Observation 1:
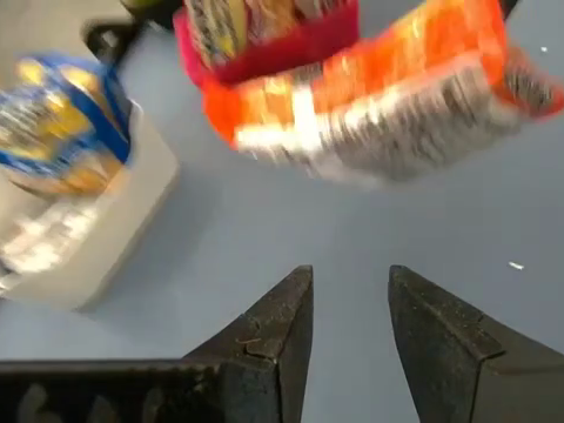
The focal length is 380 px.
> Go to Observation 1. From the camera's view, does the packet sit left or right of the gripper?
left
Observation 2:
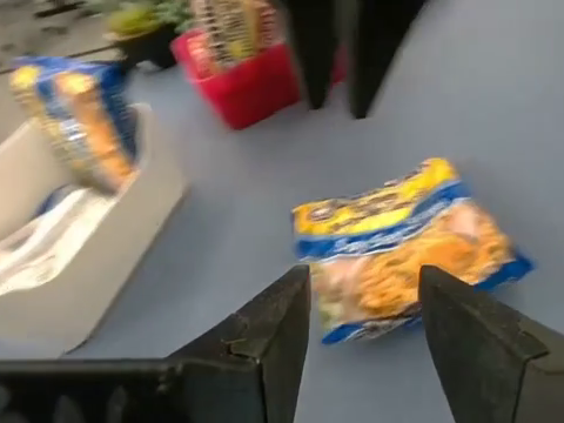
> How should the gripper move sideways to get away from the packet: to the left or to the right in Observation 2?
right
